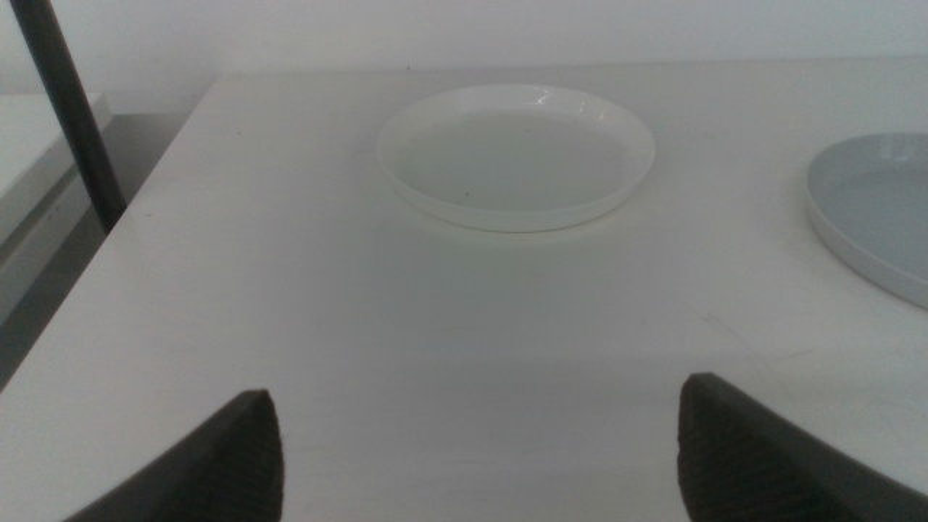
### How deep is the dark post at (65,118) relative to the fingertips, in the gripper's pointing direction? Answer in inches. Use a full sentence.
The along-axis distance from the fingertips to the dark post at (65,118) works out to 11.2 inches.

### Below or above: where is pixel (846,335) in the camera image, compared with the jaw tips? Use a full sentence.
Pixel (846,335) appears above the jaw tips in the camera image.

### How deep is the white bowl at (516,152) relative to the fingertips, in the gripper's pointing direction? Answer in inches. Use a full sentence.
The along-axis distance from the fingertips to the white bowl at (516,152) works out to 14.2 inches.

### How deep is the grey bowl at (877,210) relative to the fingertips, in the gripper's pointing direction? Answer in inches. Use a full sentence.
The along-axis distance from the fingertips to the grey bowl at (877,210) works out to 11.0 inches.

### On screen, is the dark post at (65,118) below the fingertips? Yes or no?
No.

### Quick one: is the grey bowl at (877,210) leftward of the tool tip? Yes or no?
No

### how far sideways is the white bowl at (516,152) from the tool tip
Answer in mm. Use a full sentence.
Taken left-right from the claw, the white bowl at (516,152) is located 34 millimetres right.

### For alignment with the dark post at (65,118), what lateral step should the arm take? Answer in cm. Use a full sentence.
Lining my fingers up with the dark post at (65,118) takes a sideways move of 23.3 centimetres left.

